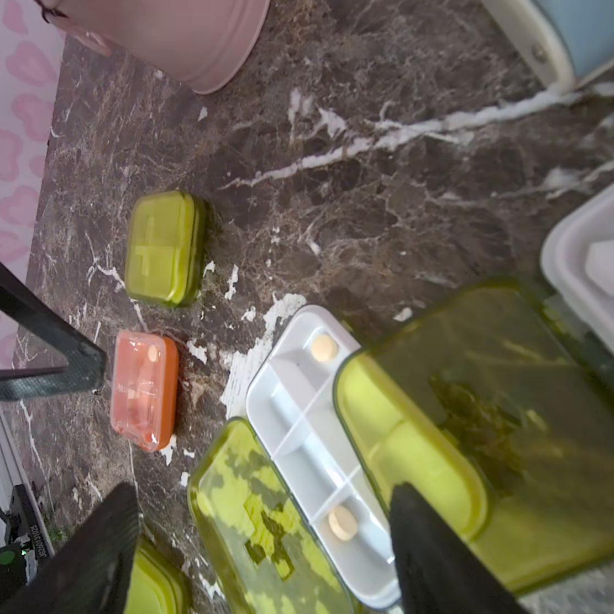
- Relative to the lime-lidded pillbox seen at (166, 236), is the camera's pointing error a leftward one?
- no
- Loading items starting from the right side of the image, is the lime-lidded pillbox loaded after or before the olive translucent lid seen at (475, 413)?
- after
- If y counts upward from the bottom of the image, does min(y of the olive translucent lid, y of the lime-lidded pillbox) equal the y of the olive translucent lid?
- yes
- If y grows downward from the top of the photo, does the lime-lidded pillbox have a smaller y than the olive translucent lid?
- yes
- If a robot cleared objects in order of distance from the camera, farthest first, would the olive translucent lid be cleared before the lime-lidded pillbox?
- no
